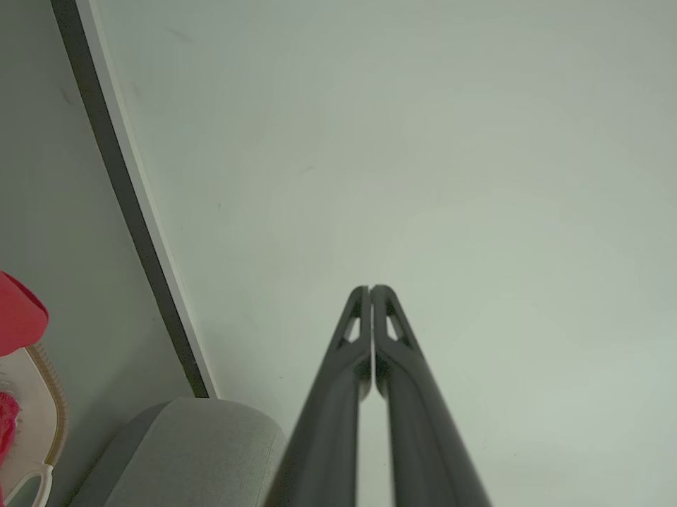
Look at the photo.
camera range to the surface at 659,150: 20.9 inches
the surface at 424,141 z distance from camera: 22.9 inches
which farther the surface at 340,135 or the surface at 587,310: the surface at 587,310
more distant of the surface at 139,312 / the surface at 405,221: the surface at 139,312
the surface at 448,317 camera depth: 29.6 inches
